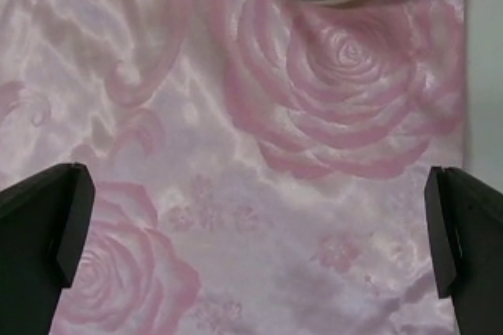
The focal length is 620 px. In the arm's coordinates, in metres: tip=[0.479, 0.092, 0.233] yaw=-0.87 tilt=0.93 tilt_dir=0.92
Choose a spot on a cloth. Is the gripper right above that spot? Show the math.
Cloth: pixel (253, 329)
Going straight down, the gripper lands at: (374, 147)
Gap right in the image: about -0.072 m
Gap up in the image: about -0.110 m
Image right, in the arm's axes = (cos(yaw), sin(yaw)) = (cos(-0.87), sin(-0.87)) = (0.645, -0.764)
Image up, in the arm's axes = (-sin(yaw), cos(yaw)) = (0.764, 0.645)
Move = gap right * image right + gap up * image up = -0.072 * (0.645, -0.764) + (-0.110) * (0.764, 0.645) = (-0.130, -0.016) m
Goal = tip + move = (0.479, 0.092) + (-0.130, -0.016) = (0.349, 0.076) m
Distance to move = sqrt((-0.130)^2 + (-0.016)^2) = 0.131 m
Lined up (within 0.02 m)? 0.131 >= 0.02, so no
